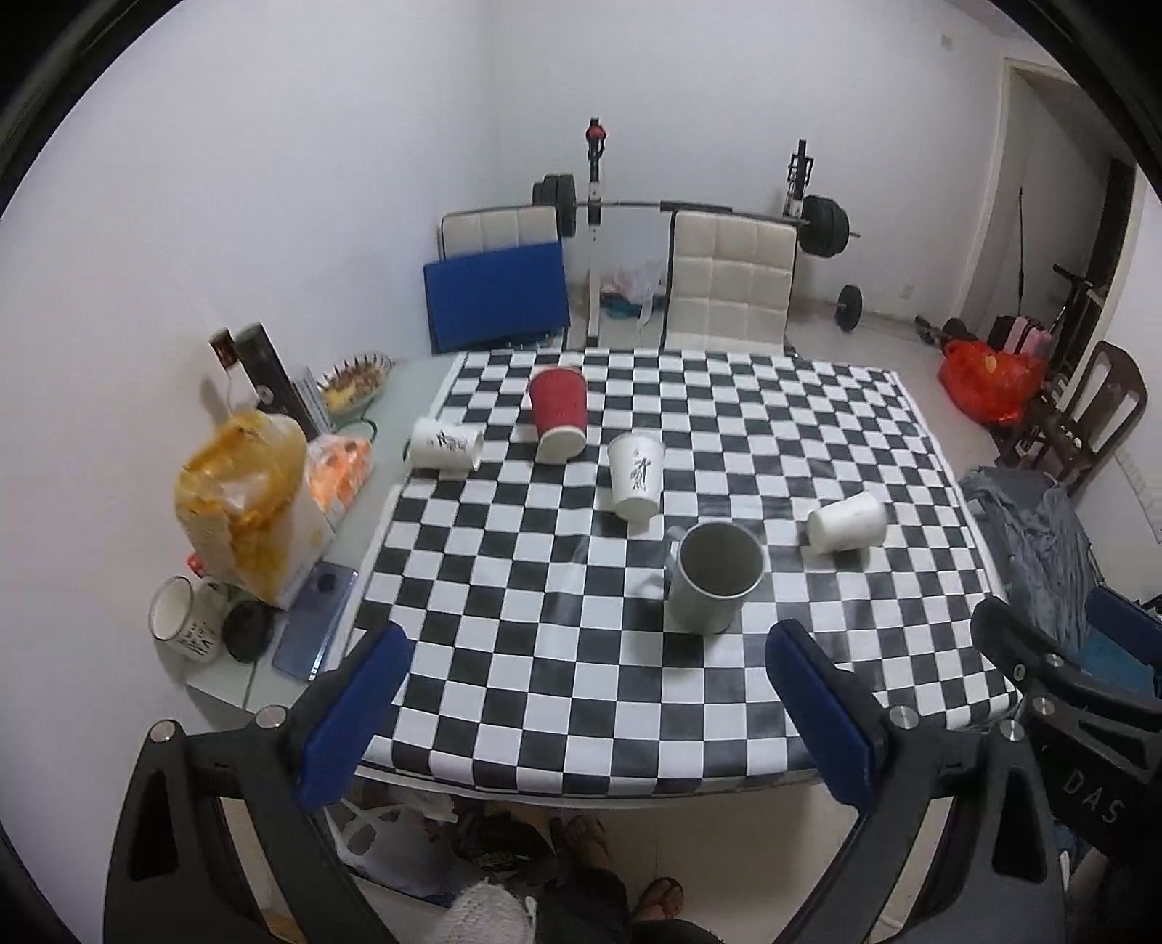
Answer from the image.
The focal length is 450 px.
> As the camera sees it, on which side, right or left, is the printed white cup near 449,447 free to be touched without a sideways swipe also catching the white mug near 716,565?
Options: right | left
left
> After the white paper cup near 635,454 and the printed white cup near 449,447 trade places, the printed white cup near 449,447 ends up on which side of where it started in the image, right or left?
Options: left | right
right
